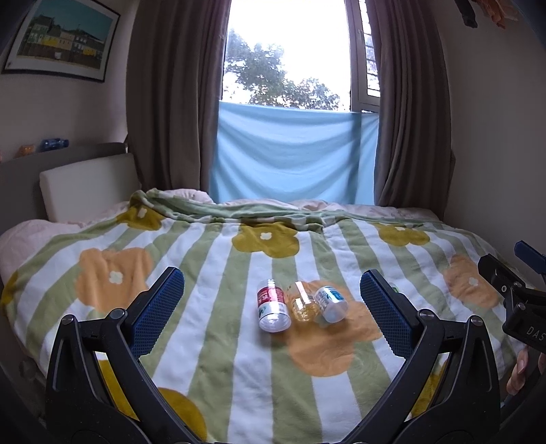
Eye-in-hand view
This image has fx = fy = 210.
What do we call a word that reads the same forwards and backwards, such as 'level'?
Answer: Such a word is called a palindrome.
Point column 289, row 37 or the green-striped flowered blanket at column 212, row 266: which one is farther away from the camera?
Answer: point column 289, row 37
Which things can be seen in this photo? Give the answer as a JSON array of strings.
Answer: ["bed", "striped flowered bedspread", "cans", "clear amber-tinted item", "dark curtains", "window", "light blue cloth", "framed picture", "white cushion", "black gripper fingers with blue pads"]
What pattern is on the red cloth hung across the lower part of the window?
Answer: The cloth is plain light blue.
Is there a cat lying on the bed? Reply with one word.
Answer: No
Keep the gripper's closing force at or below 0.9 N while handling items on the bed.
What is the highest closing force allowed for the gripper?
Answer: The closing force may be at most 0.9 N.
